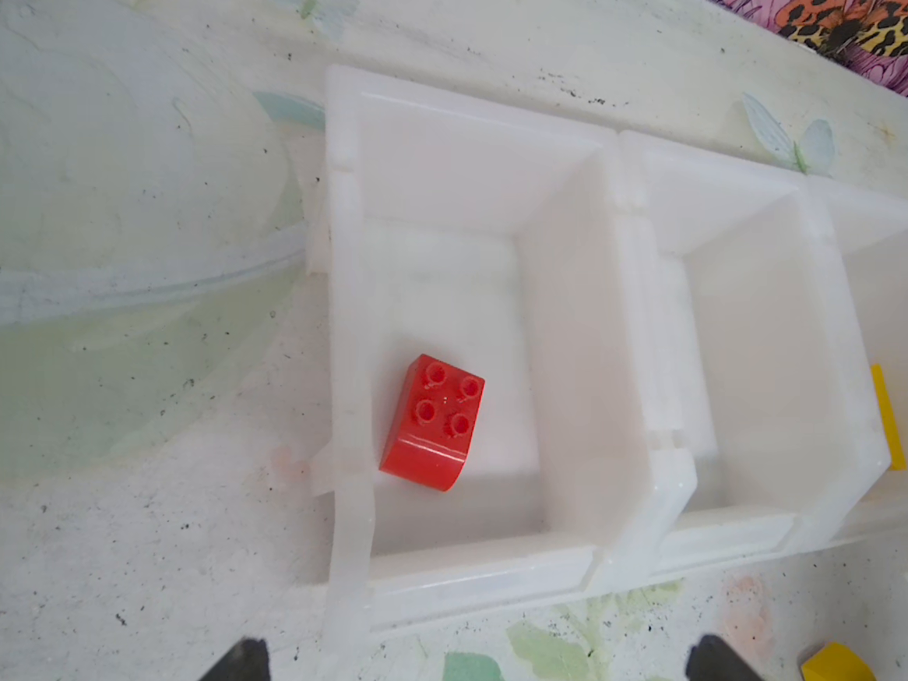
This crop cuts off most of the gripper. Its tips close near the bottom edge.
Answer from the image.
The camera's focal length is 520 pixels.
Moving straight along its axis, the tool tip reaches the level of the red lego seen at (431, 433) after 12.1 cm.
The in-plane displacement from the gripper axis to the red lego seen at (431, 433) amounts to 2.2 cm left and 3.0 cm down.
